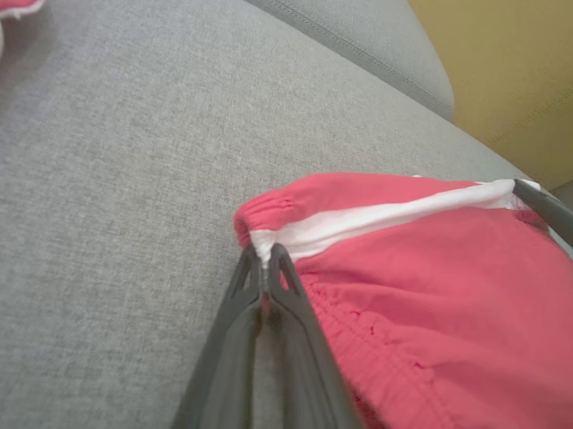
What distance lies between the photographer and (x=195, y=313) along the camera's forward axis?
9.8 cm

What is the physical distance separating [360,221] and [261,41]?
159mm

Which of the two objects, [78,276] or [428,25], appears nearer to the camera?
[78,276]

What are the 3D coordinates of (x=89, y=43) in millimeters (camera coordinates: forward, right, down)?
(132, -94, -82)

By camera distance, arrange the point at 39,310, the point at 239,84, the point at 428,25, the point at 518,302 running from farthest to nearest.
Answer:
the point at 428,25 → the point at 518,302 → the point at 239,84 → the point at 39,310

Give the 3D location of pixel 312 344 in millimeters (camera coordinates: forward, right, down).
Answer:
(66, 6, 30)

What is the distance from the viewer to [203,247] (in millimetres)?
111

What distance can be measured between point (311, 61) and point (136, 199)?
7.87 inches

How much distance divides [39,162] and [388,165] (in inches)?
7.77

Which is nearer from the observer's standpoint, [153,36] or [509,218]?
[153,36]

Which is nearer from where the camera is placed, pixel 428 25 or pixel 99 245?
pixel 99 245

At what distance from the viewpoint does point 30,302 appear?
7.6 cm

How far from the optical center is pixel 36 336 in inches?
2.88

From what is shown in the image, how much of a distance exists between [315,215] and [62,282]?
103 mm

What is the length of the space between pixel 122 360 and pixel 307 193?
3.83 inches

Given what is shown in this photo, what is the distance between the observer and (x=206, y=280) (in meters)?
0.105

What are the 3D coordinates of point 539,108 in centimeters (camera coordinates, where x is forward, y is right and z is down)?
(54.7, 45.7, -19.1)

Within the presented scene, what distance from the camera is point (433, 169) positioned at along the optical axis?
0.248m

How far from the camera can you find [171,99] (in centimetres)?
14.0

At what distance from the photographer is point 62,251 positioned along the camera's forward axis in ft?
0.282

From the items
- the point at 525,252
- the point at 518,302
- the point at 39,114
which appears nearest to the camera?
the point at 39,114

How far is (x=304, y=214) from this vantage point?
0.136 meters

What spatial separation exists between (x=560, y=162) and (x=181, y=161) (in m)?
0.803
